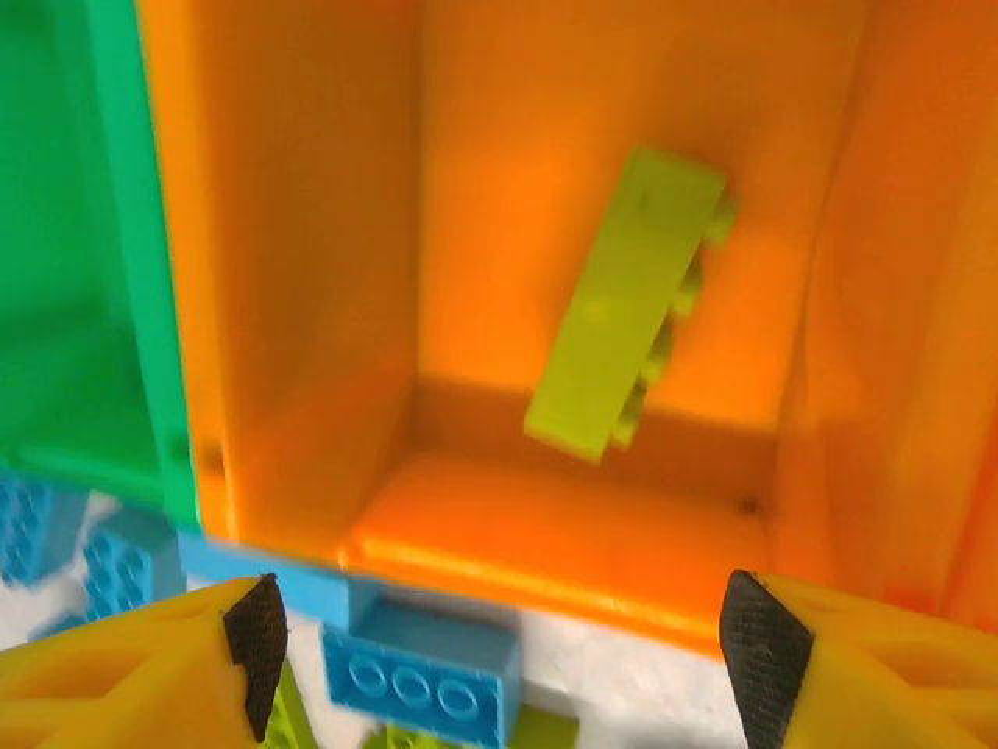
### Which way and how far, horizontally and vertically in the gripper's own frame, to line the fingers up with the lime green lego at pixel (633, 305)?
Go 0.027 m right and 0.030 m up.

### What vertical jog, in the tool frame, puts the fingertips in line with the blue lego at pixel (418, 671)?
Go 0.098 m down.

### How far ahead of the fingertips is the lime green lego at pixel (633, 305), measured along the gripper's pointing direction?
The lime green lego at pixel (633, 305): 0.052 m.

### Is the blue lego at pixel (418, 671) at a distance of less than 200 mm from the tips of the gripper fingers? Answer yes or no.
yes

